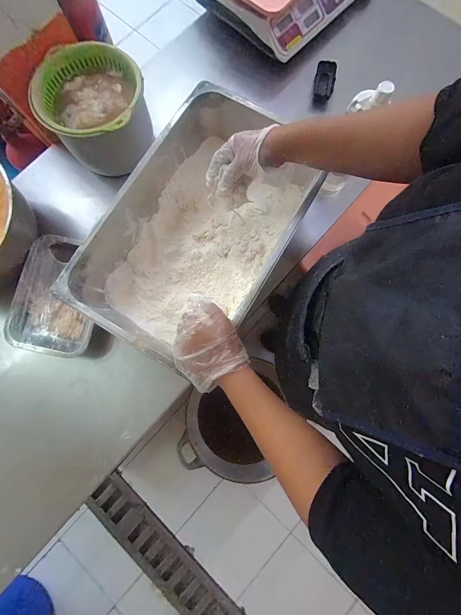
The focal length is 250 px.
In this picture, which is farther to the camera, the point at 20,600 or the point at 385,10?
the point at 20,600

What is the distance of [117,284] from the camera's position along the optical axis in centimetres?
57.8

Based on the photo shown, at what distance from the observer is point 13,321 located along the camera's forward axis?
1.820ft

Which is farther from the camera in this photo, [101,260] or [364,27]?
[364,27]

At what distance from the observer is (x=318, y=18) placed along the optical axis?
2.235 feet

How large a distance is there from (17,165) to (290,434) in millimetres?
1019

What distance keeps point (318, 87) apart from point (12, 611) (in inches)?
83.95

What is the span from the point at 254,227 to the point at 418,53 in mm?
760

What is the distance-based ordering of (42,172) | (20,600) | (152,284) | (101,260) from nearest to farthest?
1. (101,260)
2. (152,284)
3. (42,172)
4. (20,600)

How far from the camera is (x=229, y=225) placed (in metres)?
0.601

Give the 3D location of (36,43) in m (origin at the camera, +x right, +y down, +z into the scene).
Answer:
(-0.403, -0.548, 0.524)

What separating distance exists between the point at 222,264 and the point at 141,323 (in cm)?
22.5

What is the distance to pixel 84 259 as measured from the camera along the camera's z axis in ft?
1.592

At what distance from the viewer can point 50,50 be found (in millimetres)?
539

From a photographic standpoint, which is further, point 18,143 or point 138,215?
point 18,143

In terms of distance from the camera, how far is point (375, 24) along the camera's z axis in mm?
723

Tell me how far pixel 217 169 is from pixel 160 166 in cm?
14.4

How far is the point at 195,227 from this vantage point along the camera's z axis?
607 millimetres

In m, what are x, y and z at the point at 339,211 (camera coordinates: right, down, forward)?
(0.310, -0.273, 0.717)

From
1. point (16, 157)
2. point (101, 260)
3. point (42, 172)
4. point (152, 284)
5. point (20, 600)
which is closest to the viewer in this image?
point (101, 260)

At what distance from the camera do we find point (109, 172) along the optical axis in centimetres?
65.2

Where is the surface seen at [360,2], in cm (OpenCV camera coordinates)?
(38.7, -90.6, 75.1)

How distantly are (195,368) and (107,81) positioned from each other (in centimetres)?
66.5
